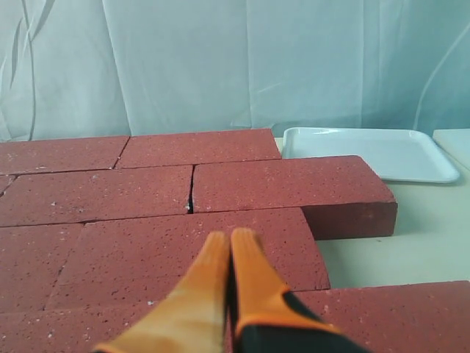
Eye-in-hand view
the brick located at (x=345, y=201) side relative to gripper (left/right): Right
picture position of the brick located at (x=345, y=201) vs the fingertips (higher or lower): Higher
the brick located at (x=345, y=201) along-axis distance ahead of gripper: 0.27 m
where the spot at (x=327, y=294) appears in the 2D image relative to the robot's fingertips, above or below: Below
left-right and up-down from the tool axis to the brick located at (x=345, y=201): Right by 0.13 m, then down by 0.12 m
